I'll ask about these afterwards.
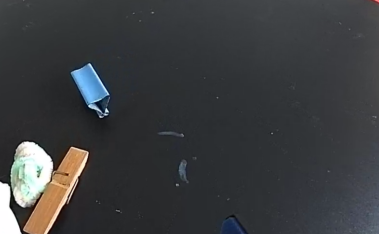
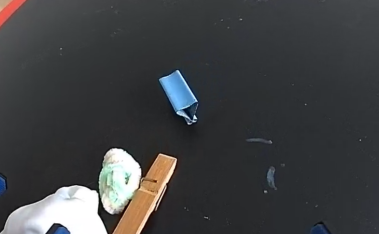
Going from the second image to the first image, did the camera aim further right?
yes
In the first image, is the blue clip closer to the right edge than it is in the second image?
no
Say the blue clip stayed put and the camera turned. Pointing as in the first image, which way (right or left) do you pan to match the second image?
left
